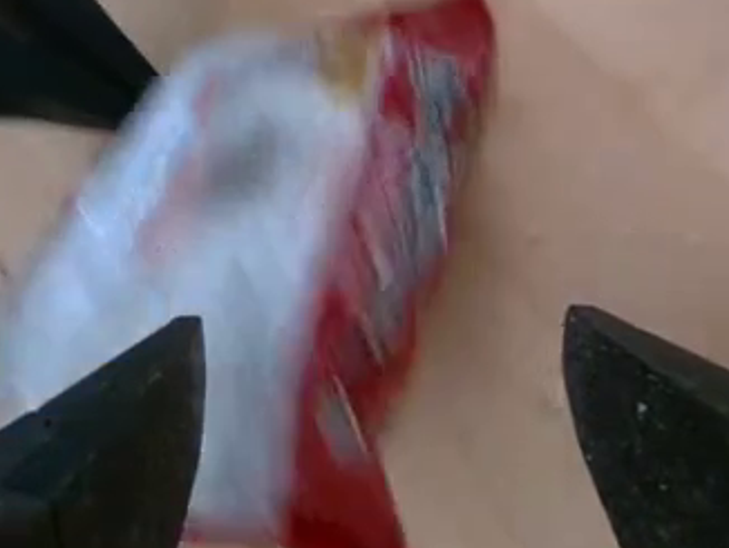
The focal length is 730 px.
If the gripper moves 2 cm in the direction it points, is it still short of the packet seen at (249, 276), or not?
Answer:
yes
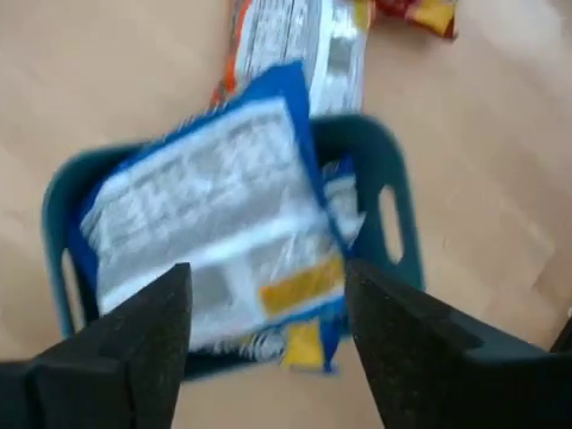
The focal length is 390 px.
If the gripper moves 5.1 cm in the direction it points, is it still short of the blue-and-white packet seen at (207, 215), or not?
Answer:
yes
